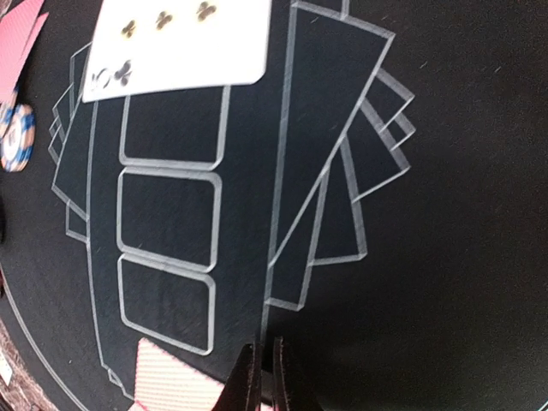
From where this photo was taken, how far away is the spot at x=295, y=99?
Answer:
3.4 inches
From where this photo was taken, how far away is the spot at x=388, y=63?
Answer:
3.0 inches
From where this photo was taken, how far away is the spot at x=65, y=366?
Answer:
5.5 inches
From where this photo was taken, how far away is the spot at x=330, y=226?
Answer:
3.4 inches
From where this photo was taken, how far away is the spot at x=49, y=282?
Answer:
5.2 inches
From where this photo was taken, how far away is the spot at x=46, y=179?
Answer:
4.9 inches
